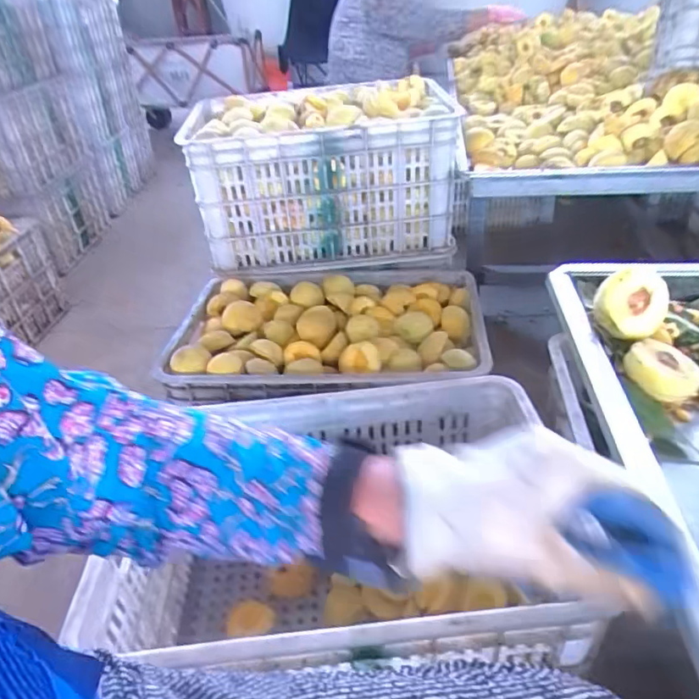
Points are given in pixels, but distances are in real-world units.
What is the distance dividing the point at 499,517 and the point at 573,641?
34.5 centimetres

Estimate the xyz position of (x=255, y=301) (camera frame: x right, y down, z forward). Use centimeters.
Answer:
(-18.0, -9.3, 102.7)

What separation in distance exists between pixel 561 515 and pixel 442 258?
93.4 centimetres

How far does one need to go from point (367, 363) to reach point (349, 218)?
390 mm

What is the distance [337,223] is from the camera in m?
1.089

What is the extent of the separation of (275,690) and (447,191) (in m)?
0.939

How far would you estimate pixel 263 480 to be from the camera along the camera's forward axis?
288mm

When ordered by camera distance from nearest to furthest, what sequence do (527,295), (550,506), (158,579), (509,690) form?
(550,506) < (509,690) < (158,579) < (527,295)

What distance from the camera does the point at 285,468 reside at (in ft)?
0.942

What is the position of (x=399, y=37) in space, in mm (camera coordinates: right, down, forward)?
(210, -1314, 2275)

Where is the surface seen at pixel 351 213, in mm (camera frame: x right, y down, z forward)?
(3, -272, 1081)

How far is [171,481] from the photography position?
290 millimetres

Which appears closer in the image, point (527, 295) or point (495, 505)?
point (495, 505)

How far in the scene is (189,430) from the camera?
303 millimetres

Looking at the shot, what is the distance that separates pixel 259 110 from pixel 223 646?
1053 mm

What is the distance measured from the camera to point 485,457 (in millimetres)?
276

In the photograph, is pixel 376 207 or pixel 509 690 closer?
pixel 509 690

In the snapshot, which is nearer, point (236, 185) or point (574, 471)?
point (574, 471)

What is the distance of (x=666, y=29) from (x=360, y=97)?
0.704m

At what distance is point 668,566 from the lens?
247 millimetres

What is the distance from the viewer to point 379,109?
114.1 centimetres

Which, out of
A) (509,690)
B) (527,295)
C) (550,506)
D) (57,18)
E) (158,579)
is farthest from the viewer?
(57,18)

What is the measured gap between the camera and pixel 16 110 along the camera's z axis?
1689mm
